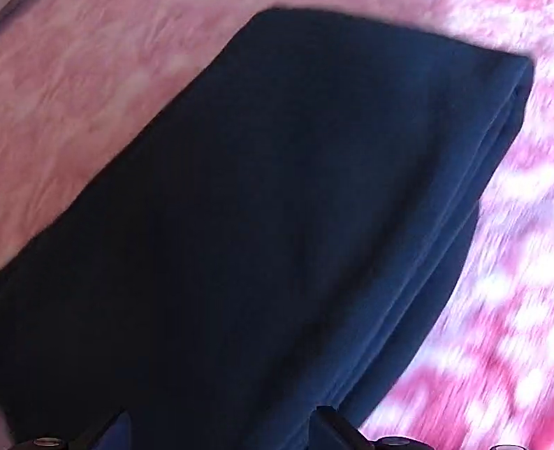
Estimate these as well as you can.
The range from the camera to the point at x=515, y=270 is 23 cm.
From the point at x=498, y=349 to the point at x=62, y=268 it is 23 cm.
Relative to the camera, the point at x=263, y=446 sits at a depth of 19 cm.
